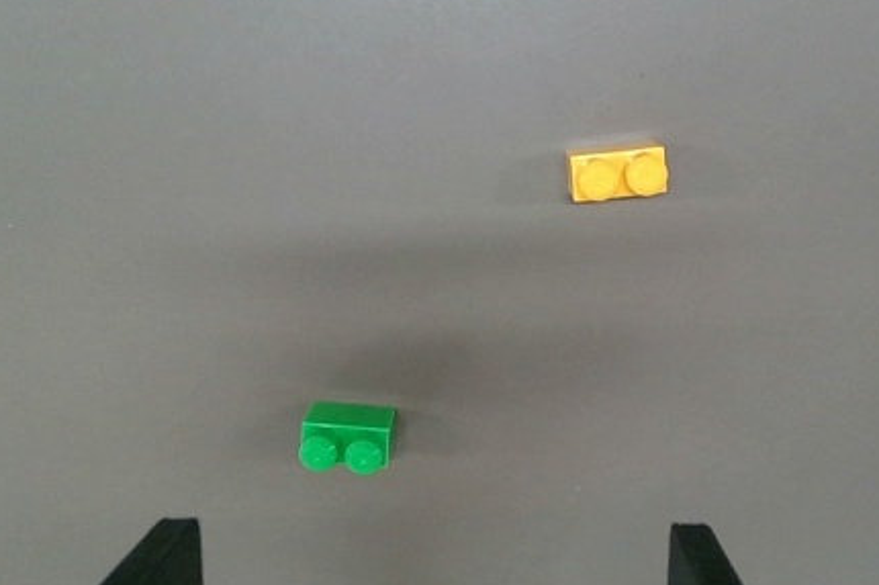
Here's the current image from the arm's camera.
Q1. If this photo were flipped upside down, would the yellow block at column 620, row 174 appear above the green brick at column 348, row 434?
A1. no

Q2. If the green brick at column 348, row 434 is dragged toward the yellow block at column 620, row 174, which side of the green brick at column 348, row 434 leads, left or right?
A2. right

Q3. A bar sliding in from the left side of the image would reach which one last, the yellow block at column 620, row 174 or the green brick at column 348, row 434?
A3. the yellow block

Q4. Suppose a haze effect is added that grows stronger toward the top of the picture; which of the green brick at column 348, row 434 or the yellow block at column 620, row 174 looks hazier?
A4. the yellow block

